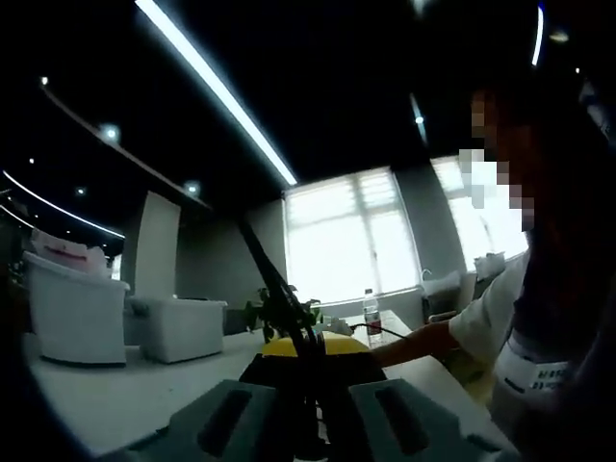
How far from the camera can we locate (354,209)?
280.9 centimetres

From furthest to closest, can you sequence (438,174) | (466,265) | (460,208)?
(438,174)
(460,208)
(466,265)

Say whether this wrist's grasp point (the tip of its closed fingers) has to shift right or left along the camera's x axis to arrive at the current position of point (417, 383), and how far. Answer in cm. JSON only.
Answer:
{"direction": "right", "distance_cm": 20.8}

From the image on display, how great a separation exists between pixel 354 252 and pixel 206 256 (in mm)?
2659

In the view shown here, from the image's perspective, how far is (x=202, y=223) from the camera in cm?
370.9

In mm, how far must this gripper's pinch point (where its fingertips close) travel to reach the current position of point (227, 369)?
617

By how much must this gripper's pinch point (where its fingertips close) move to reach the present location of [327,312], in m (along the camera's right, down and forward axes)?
(0.168, 0.946, 2.330)

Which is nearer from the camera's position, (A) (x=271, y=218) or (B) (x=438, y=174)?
(B) (x=438, y=174)

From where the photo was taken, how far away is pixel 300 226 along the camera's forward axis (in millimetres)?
2993

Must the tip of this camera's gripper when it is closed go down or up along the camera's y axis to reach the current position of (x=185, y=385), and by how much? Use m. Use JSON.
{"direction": "down", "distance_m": 0.331}

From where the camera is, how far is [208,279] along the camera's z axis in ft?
10.482

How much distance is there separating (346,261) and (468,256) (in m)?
1.663

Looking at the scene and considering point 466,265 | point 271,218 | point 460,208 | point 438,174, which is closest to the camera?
point 466,265

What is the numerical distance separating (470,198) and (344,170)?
78.84 inches

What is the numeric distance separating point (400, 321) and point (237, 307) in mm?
2581

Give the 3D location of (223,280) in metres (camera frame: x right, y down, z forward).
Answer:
(-1.518, 0.772, 3.086)

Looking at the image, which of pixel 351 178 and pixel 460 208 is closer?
pixel 460 208

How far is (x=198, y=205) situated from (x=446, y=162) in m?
4.305

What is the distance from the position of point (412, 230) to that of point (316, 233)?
1332 millimetres

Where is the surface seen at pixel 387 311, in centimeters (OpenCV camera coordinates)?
(65.6, 69.6, 165.7)

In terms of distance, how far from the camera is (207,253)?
339.9 cm

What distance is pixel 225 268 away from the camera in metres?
3.151

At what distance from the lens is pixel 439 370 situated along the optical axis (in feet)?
1.004

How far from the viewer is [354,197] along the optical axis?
286.3 cm

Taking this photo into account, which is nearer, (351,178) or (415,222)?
(415,222)

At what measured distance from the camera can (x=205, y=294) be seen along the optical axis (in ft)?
10.237

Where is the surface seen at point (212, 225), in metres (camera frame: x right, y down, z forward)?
(-1.990, -0.166, 3.584)
